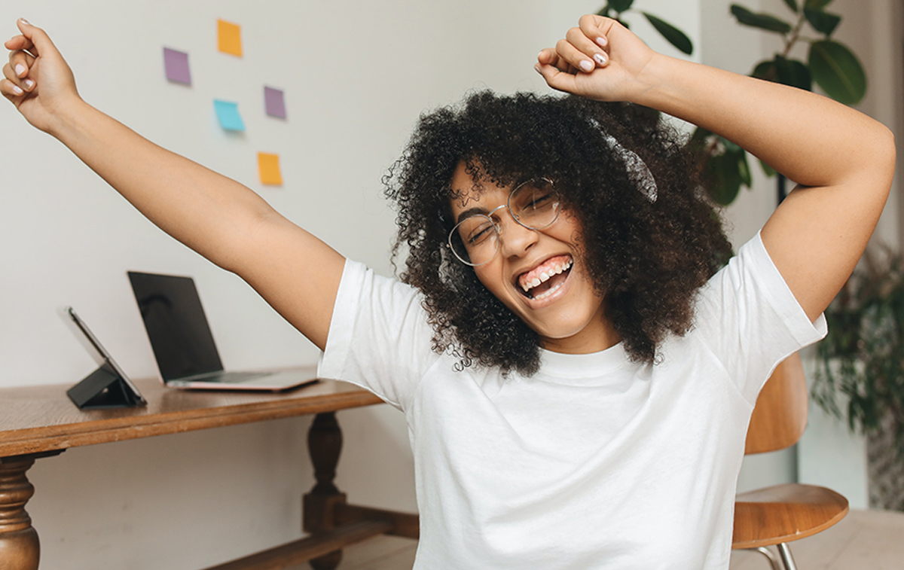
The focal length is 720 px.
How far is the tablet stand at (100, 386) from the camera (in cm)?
124.8
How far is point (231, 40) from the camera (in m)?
1.97
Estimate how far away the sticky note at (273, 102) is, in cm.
207.8
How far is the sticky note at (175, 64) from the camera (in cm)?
183.4
